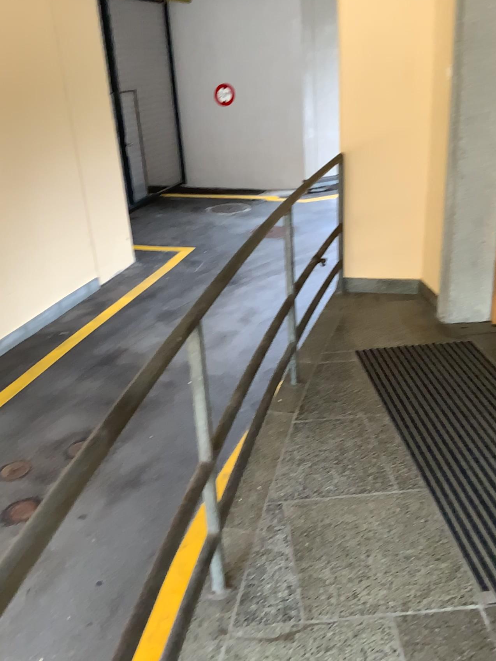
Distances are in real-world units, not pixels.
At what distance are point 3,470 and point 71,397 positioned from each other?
858 millimetres

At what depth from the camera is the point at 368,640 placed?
1.76 meters

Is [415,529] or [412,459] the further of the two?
[412,459]

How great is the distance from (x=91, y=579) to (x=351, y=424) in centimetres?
160

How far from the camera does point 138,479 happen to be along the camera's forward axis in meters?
3.95

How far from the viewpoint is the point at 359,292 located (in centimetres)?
423

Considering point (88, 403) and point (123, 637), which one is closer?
point (123, 637)

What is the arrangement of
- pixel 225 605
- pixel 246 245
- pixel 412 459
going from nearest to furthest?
pixel 225 605 → pixel 246 245 → pixel 412 459

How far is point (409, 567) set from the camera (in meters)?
1.99

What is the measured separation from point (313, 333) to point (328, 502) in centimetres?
151

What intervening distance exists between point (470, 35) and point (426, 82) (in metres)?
0.51

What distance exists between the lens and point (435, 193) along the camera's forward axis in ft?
12.6

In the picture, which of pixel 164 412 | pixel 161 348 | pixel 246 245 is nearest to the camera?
pixel 161 348

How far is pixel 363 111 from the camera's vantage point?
3843 millimetres

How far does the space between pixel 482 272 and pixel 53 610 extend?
2872 mm

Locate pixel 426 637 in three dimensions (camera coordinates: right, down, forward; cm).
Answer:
(50, 85, 176)

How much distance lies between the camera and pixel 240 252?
2030 mm

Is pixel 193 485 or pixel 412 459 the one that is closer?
pixel 193 485

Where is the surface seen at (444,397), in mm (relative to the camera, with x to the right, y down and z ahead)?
(920, 315, 2931)

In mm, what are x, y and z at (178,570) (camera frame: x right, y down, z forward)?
(-185, 639, 1679)

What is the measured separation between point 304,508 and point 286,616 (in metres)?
0.48

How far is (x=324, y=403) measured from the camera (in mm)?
2942

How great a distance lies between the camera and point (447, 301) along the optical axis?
3635mm
